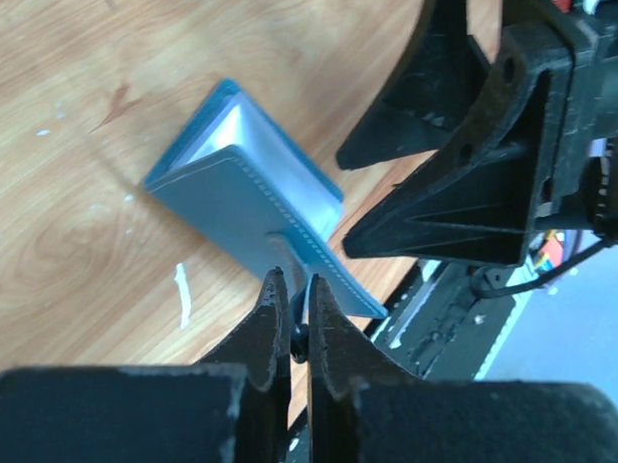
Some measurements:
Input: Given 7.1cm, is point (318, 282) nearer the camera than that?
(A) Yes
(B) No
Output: (B)
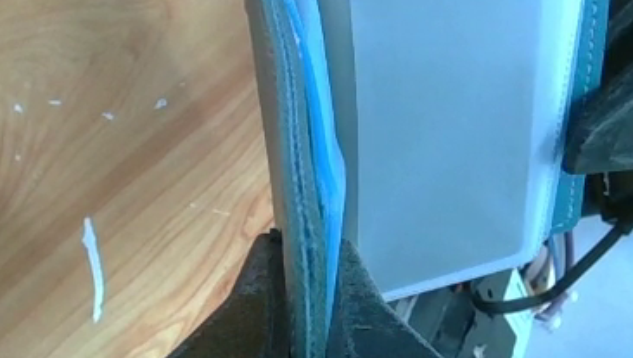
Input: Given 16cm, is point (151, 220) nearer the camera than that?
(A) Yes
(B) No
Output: (B)
